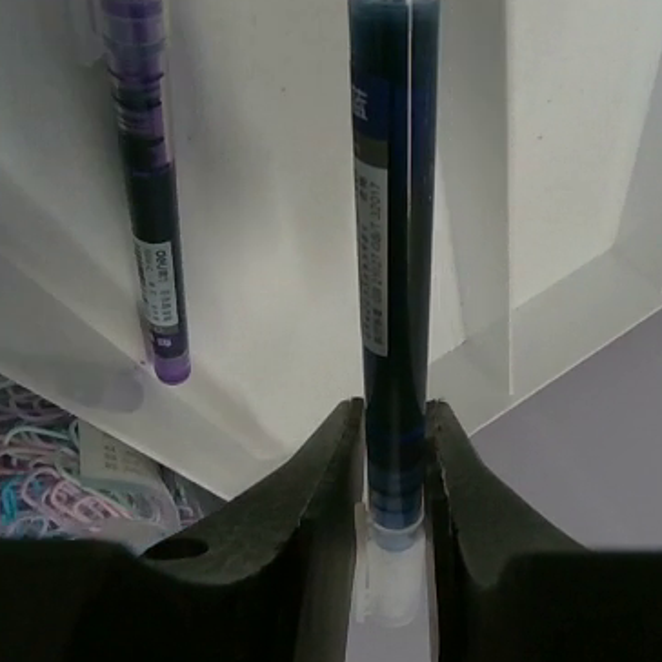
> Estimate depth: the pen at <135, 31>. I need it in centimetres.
11.1
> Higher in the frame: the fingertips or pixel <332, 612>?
the fingertips
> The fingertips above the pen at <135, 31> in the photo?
no
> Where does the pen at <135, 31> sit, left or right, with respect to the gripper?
left
